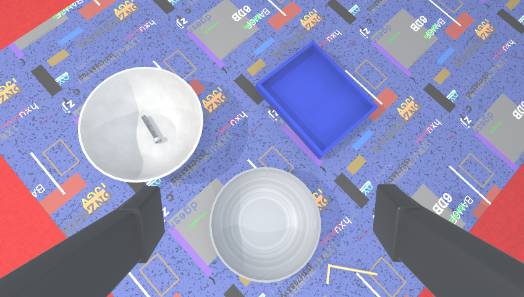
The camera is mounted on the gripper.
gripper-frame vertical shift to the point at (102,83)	4.2 centimetres up
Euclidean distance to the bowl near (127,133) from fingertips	40.0 centimetres
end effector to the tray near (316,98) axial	38.7 centimetres
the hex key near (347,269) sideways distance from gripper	12.3 centimetres right
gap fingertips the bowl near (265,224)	32.2 centimetres
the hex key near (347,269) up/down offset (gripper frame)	22.9 centimetres down
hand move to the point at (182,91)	13.1 centimetres left, 2.8 centimetres up and 33.3 centimetres forward
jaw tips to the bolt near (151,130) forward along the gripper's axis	32.9 centimetres
